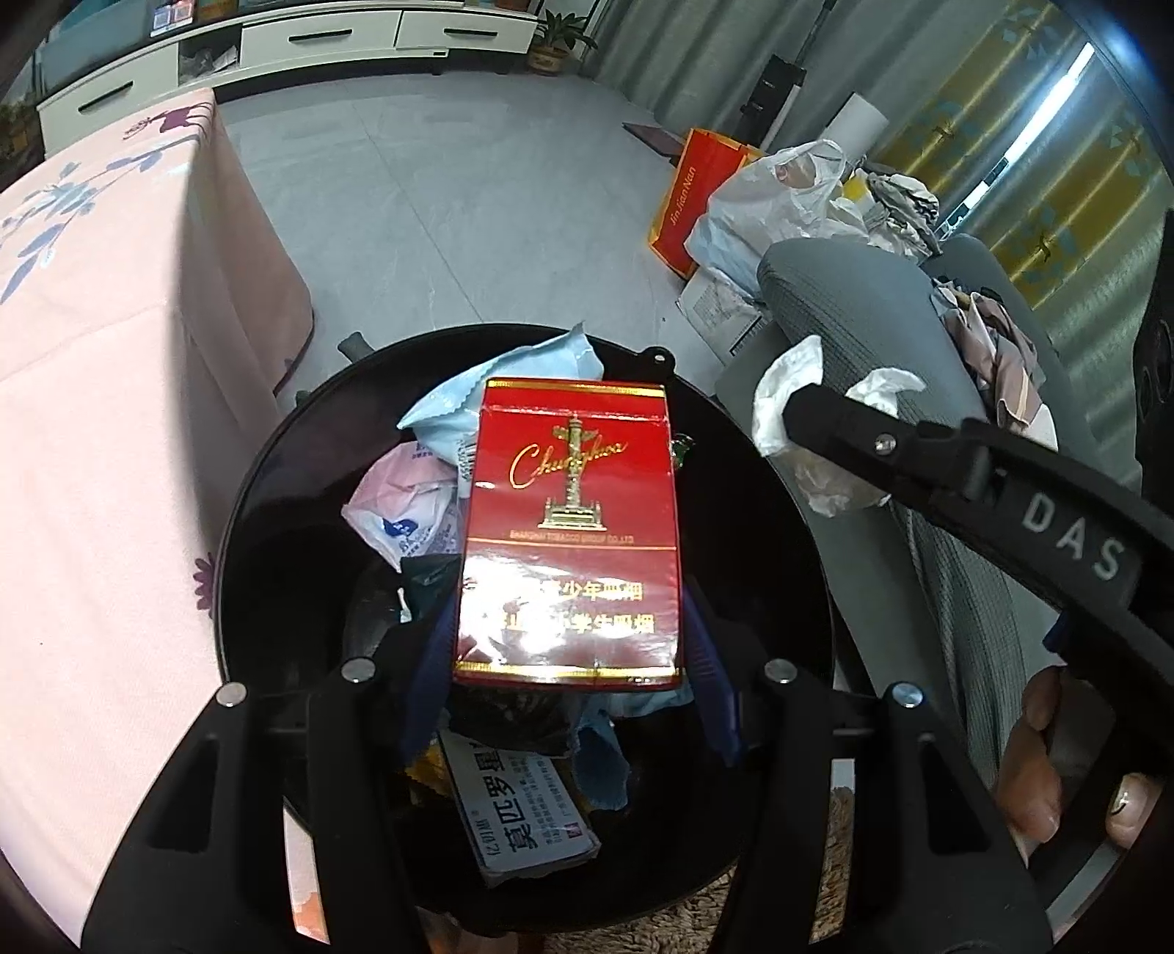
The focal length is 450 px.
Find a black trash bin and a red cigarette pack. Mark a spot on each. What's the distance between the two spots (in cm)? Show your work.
Black trash bin: pixel (243, 514), depth ≈ 10.3 cm
Red cigarette pack: pixel (569, 536), depth ≈ 11.1 cm
Offset across the image ≈ 9.3 cm
Depth offset = 11.1 − 10.3 = 0.8 cm
Distance = √(offset across the image² + depth offset²) = √(9.3² + 0.8²) = 9.3 cm
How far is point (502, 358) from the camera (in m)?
0.149
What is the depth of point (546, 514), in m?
0.113
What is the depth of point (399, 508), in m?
0.179
